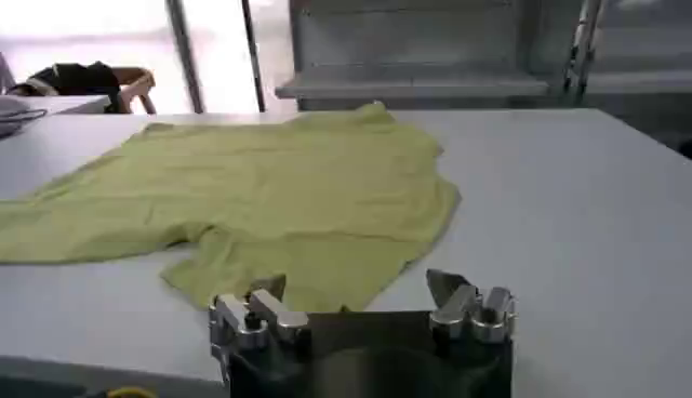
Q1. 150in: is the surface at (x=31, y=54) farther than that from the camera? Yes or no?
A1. no

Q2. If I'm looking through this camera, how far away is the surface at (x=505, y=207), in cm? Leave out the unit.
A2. 36.8

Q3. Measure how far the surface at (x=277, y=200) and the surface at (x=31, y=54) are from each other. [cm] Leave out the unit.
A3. 257.6

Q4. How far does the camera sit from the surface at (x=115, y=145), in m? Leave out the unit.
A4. 0.615

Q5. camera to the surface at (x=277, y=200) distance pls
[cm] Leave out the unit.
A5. 39.9

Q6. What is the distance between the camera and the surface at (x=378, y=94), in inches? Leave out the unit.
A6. 47.9

